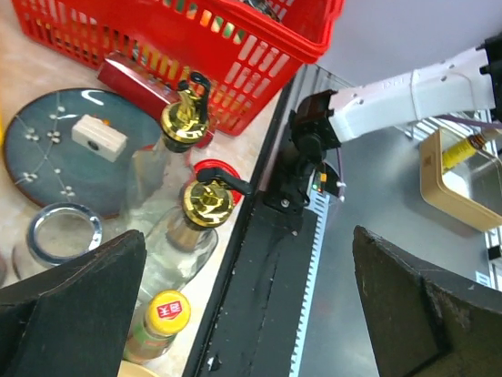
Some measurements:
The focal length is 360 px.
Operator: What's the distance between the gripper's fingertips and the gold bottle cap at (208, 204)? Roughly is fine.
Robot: 85mm
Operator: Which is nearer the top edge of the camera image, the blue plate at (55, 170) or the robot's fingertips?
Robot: the blue plate at (55, 170)
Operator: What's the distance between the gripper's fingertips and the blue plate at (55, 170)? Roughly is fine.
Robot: 409mm
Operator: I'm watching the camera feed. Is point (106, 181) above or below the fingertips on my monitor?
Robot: above
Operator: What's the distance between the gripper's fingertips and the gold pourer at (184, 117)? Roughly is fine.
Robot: 137mm
